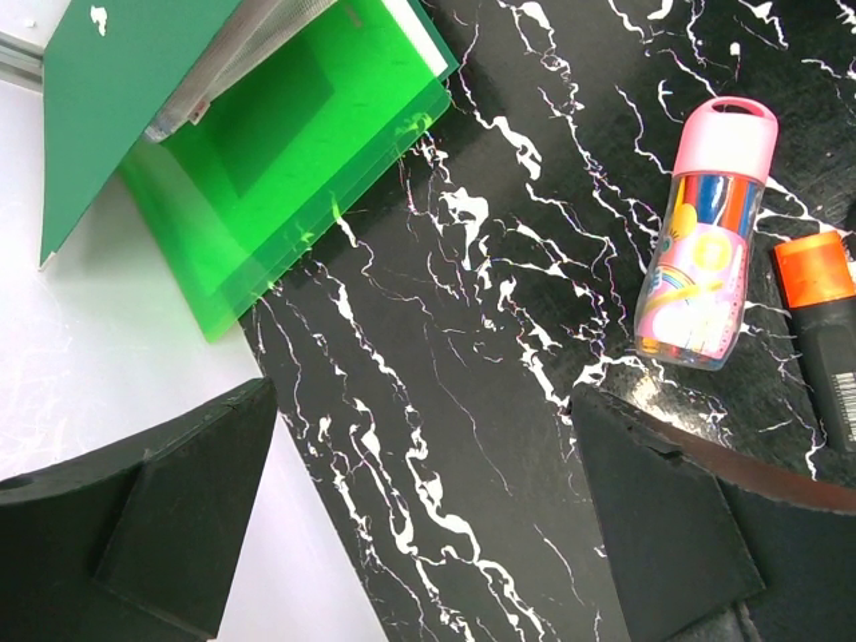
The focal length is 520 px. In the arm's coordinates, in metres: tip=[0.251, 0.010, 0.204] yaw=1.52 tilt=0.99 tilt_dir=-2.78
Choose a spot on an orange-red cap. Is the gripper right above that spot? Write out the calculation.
Orange-red cap: pixel (812, 261)
Going straight down, the gripper lands at: (591, 361)
Gap right in the image ~ 0.108 m
Gap up in the image ~ 0.054 m
Image right, in the arm's axes = (cos(yaw), sin(yaw)) = (cos(1.52), sin(1.52)) = (0.051, 0.999)
Image up, in the arm's axes = (-sin(yaw), cos(yaw)) = (-0.999, 0.051)
Move = gap right * image right + gap up * image up = 0.108 * (0.051, 0.999) + 0.054 * (-0.999, 0.051) = (-0.048, 0.111) m
New position = tip + move = (0.251, 0.010) + (-0.048, 0.111) = (0.203, 0.121) m
Distance to move = sqrt((-0.048)**2 + 0.111**2) = 0.121 m
Lined up (within 0.02 m)? 0.121 >= 0.02, so no
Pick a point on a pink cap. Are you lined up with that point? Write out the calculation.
Pink cap: pixel (720, 141)
Going straight down, the gripper lands at: (591, 361)
Gap right in the image ~ 0.069 m
Gap up in the image ~ 0.111 m
Image right, in the arm's axes = (cos(yaw), sin(yaw)) = (cos(1.52), sin(1.52)) = (0.051, 0.999)
Image up, in the arm's axes = (-sin(yaw), cos(yaw)) = (-0.999, 0.051)
Move = gap right * image right + gap up * image up = 0.069 * (0.051, 0.999) + 0.111 * (-0.999, 0.051) = (-0.107, 0.075) m
New position = tip + move = (0.251, 0.010) + (-0.107, 0.075) = (0.144, 0.085) m
Distance to move = sqrt((-0.107)**2 + 0.075**2) = 0.131 m
Lined up (within 0.02 m)? 0.131 >= 0.02, so no
